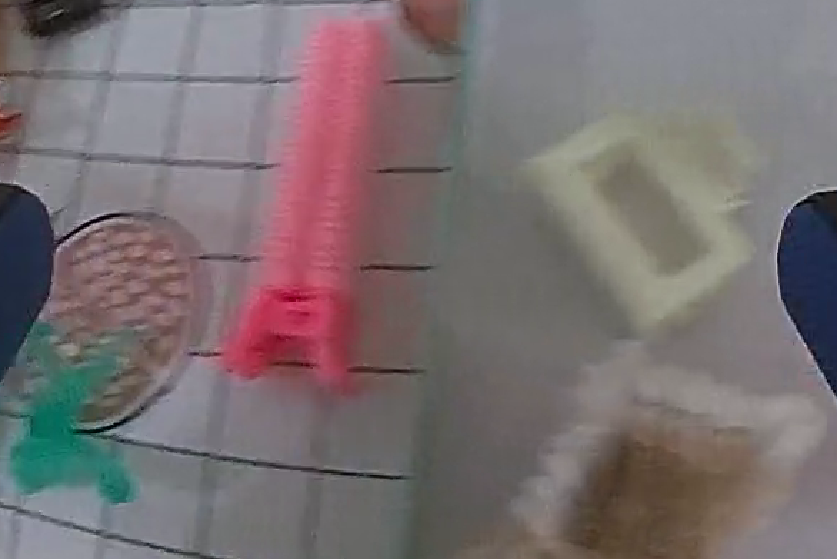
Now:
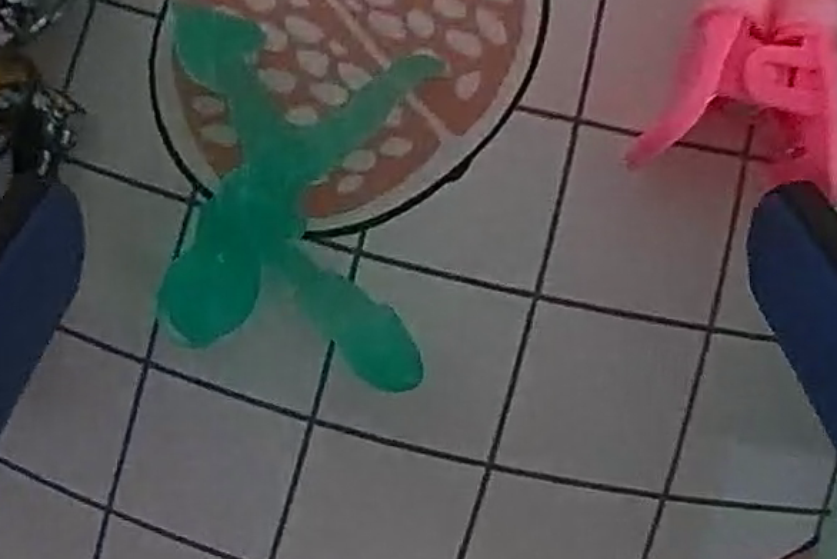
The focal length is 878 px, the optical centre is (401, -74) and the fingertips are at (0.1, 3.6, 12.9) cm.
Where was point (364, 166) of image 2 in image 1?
[114, 392]
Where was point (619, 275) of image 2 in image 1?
[256, 441]
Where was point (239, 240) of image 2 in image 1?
[49, 437]
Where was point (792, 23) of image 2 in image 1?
[306, 288]
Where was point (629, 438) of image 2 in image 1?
[279, 537]
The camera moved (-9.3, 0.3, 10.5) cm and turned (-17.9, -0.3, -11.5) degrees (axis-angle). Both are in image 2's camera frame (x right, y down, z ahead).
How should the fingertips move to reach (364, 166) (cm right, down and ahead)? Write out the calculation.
Match in image 1: (114, 392)
Lens distortion: too large to triangulate
Depth by eye ≈ 14.1 cm
Right of the camera = (x - centre x) · depth / focal length = (364 - 401) · 14.1 / 878 = -0.6 cm
Down from the camera = (y - centre y) · depth / focal length = (166 - (-74)) · 14.1 / 878 = 3.9 cm
Offset = (right, down, depth) - fingertips = (-0.6, 3.9, 14.1) - (0.1, 3.6, 12.9) = (-0.7, 0.3, 1.2) cm
If I closed now, would that point be between the fingertips? maybe
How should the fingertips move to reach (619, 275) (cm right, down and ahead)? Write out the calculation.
Match in image 1: (256, 441)
Lens distortion: too large to triangulate
Depth by eye ≈ 13.1 cm
Right of the camera ≈ 3.5 cm
Down from the camera ≈ 5.6 cm
Offset = (right, down, depth) - fingertips = (3.5, 5.6, 13.1) - (0.1, 3.6, 12.9) = (3.4, 2.0, 0.2) cm
If I closed now, would that point be between the fingertips? no
